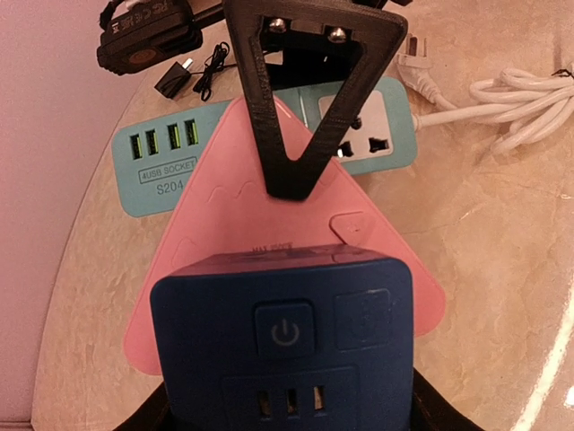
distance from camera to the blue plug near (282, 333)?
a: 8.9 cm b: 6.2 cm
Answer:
b: 6.2 cm
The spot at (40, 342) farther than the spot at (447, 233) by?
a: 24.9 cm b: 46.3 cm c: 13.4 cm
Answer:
a: 24.9 cm
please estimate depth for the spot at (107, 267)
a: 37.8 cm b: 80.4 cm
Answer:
a: 37.8 cm
